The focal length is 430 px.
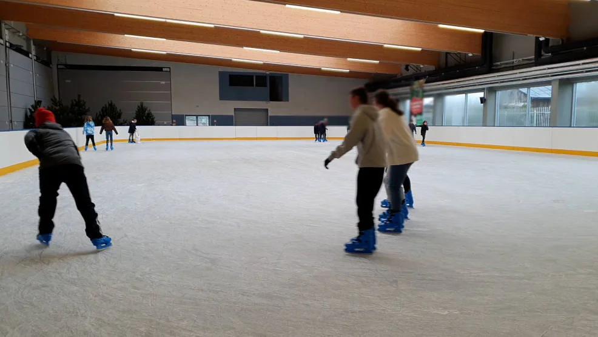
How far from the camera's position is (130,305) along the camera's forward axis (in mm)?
2760

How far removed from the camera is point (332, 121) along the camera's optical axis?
114ft

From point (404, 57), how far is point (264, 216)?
20296mm

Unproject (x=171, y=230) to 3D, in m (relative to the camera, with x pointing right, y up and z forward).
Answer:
(-1.41, -0.69, 4.75)

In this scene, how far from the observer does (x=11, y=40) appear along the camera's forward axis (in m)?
19.7

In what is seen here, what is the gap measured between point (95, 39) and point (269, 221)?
20.7 m

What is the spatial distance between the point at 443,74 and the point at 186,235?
23184 millimetres

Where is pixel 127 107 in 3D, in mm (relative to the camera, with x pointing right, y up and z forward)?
(-12327, 4407, 30859)

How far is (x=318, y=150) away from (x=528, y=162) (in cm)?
853

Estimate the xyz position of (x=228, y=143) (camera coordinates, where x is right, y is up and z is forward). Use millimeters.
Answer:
(-3950, 1402, 24188)

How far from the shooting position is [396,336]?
2355 mm

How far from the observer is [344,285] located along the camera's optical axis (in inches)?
123

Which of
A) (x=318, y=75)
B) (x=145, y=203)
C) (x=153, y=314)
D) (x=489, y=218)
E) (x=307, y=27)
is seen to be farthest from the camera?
(x=318, y=75)

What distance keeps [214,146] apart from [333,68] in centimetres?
1034

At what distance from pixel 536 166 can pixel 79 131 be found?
1823cm

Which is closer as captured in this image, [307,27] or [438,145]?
[307,27]

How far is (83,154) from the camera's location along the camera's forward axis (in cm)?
1602

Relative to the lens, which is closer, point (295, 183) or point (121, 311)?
point (121, 311)

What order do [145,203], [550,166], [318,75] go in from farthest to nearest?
[318,75] > [550,166] > [145,203]

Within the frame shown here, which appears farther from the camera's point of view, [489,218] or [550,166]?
[550,166]

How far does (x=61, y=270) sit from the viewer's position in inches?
136

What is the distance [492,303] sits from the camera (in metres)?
2.79

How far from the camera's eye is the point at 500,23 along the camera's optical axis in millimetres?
15211
